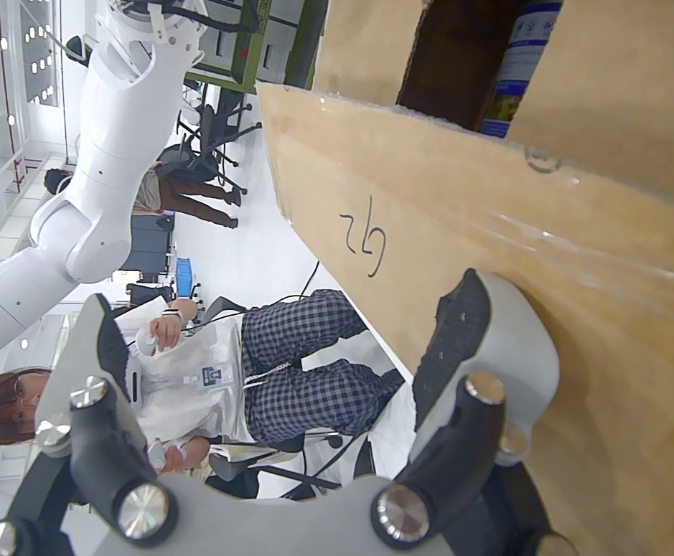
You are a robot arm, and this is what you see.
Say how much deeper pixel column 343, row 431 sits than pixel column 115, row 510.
82.4 centimetres
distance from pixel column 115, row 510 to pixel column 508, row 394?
8.2 centimetres
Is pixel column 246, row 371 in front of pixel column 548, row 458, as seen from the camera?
No
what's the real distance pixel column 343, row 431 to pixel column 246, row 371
32.7 centimetres
